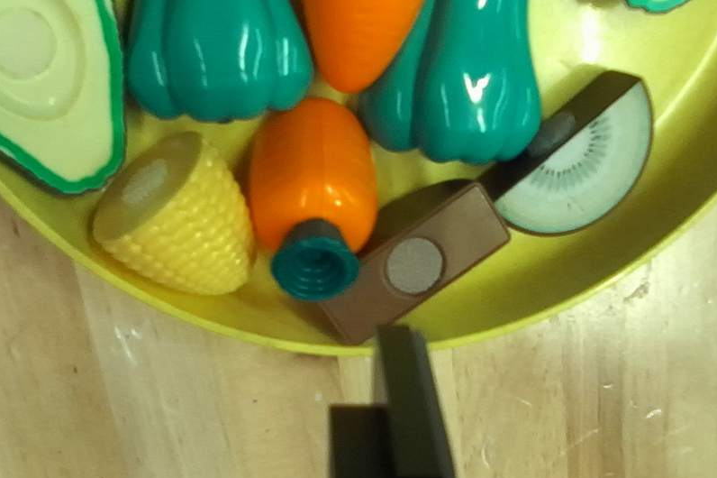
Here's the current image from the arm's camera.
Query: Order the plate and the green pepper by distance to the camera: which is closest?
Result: The green pepper
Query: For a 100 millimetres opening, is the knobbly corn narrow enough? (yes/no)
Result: Yes
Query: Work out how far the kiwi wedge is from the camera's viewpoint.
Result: 256 millimetres
